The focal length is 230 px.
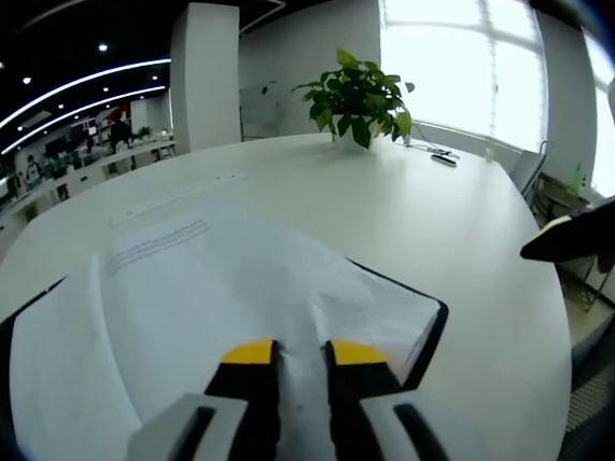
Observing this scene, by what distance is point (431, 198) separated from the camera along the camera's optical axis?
357 millimetres

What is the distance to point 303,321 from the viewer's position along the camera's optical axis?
12.9cm

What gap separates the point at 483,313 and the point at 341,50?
2.878ft

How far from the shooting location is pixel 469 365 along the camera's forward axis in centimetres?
10.1

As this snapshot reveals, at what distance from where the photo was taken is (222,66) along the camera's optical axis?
2.096 metres

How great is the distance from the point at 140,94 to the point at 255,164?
6.677 meters

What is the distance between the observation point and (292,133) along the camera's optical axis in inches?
111.44

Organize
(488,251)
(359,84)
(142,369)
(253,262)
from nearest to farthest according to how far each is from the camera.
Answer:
(142,369)
(253,262)
(488,251)
(359,84)

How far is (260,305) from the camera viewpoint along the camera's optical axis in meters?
0.142

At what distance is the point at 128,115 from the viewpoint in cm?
409.5

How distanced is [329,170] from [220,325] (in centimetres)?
42.2

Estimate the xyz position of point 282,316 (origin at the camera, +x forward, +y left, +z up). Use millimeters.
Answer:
(134, 15, -53)

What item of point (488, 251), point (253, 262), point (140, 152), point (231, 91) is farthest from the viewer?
point (231, 91)

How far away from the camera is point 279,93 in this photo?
8.906 feet

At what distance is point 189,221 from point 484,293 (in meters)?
0.334

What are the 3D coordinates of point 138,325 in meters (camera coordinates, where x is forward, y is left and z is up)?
(0.114, 0.117, -0.065)

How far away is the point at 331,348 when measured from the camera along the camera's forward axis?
0.094 m

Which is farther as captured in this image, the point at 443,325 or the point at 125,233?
the point at 125,233

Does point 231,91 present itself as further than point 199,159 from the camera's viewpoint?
Yes

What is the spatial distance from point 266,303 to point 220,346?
4.4 centimetres

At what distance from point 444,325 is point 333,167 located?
1.453ft

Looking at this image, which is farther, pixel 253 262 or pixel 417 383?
pixel 253 262

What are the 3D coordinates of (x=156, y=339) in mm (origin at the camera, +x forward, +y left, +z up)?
(108, 96, -69)
